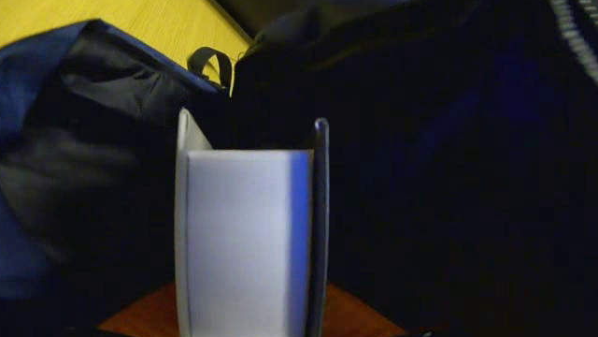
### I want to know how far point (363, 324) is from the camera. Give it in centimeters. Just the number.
9

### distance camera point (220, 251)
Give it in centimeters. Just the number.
6

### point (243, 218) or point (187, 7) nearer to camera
point (243, 218)

